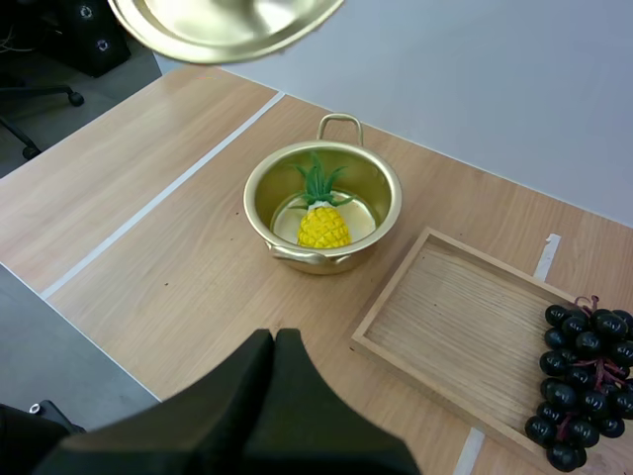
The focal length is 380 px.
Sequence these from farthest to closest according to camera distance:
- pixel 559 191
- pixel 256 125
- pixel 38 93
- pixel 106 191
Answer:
1. pixel 38 93
2. pixel 256 125
3. pixel 106 191
4. pixel 559 191

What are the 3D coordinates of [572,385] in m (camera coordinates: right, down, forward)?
(0.204, 0.117, 0.308)

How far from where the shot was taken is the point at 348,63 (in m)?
0.516

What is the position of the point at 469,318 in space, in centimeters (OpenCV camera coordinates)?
(14.8, 7.7, 38.0)

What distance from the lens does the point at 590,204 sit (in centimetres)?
45.7

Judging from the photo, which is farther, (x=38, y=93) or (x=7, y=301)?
(x=38, y=93)

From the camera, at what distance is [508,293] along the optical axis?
1.292 feet

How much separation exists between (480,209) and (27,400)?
4.171ft

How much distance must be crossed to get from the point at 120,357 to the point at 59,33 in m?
2.100

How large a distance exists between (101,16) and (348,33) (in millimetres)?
1881

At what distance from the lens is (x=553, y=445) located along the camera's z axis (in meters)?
0.289

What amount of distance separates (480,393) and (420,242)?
158 millimetres

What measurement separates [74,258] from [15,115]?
1825mm

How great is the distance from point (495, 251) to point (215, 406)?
426 mm

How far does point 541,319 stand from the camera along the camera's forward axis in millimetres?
376

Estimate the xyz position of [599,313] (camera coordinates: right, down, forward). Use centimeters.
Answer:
(24.0, 6.2, 32.7)

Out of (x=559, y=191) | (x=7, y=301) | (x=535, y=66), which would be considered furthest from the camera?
(x=7, y=301)

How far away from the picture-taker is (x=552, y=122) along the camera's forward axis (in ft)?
1.366

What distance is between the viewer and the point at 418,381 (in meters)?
0.334

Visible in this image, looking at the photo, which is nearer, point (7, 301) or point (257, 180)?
point (257, 180)

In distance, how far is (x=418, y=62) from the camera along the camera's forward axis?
0.456 m

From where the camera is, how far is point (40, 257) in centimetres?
45.2
